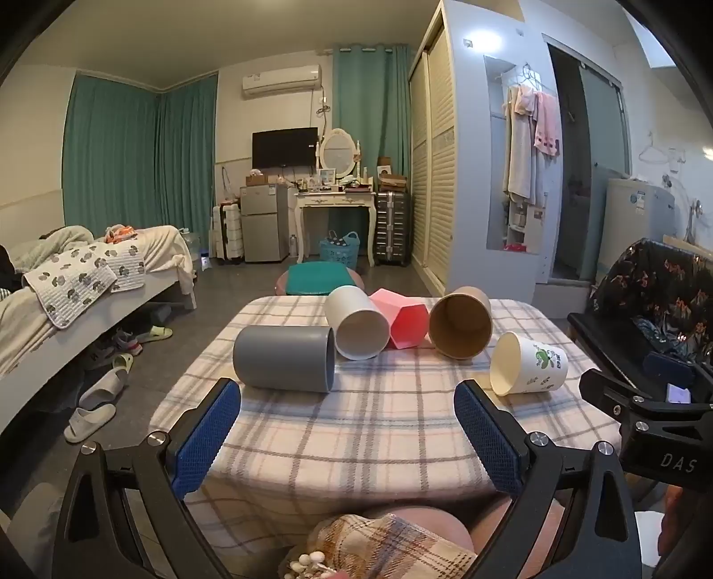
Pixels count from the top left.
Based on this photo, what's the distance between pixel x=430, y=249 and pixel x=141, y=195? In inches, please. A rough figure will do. approx. 135 in
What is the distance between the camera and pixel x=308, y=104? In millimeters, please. approx. 2399 mm
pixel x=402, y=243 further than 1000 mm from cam yes
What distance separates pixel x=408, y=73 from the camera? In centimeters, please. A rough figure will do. approx. 210 cm
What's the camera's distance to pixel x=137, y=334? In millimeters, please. approx. 1264 mm
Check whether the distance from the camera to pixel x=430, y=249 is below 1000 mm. no
